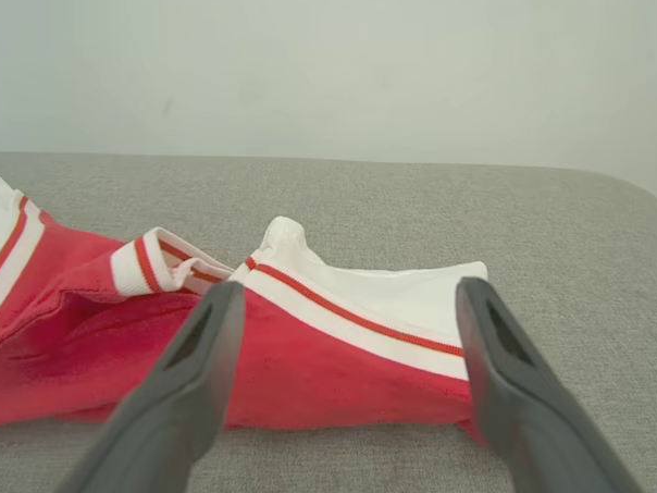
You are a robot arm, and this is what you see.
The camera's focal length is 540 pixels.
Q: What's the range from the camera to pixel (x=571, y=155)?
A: About 662 millimetres
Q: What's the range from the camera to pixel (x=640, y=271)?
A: About 337 millimetres
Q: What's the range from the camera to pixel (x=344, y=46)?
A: About 604 millimetres
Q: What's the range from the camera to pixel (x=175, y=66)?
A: About 615 millimetres
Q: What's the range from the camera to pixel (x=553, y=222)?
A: About 391 millimetres
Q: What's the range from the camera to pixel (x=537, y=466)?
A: About 69 millimetres
